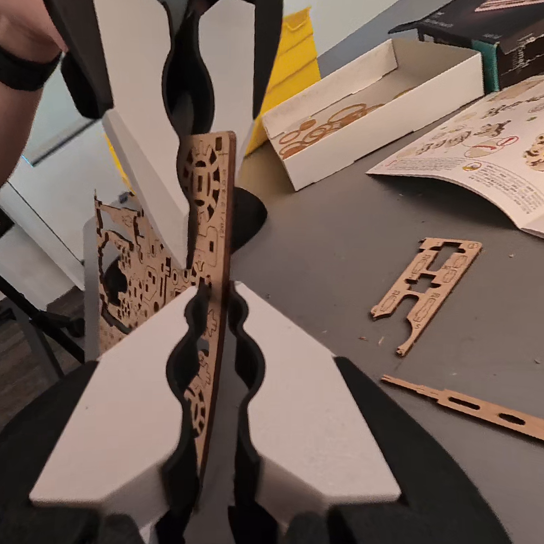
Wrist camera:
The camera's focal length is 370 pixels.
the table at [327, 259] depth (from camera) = 10.8 inches
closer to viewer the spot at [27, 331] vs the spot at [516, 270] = the spot at [516, 270]
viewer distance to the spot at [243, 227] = 13.6 inches
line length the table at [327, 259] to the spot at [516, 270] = 4.2 inches
